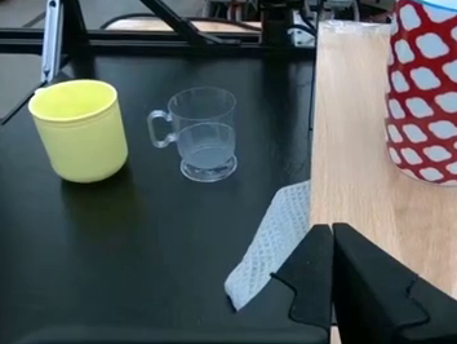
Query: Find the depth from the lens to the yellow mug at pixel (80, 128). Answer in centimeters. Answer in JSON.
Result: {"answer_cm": 41.9}
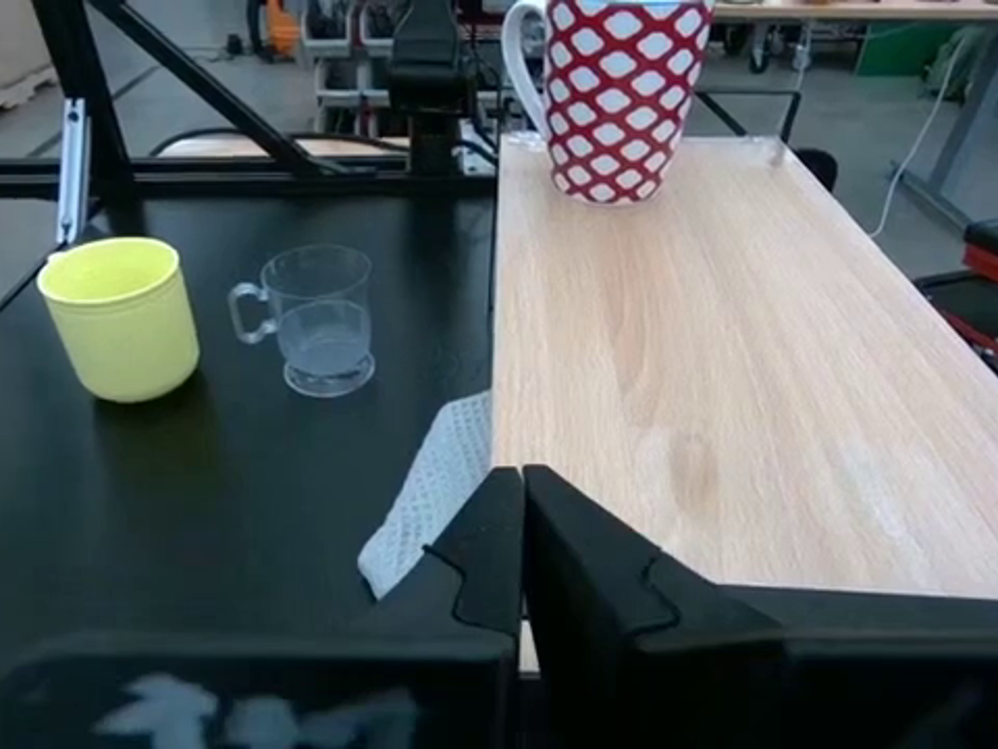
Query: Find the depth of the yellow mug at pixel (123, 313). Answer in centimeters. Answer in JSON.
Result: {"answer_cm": 42.0}
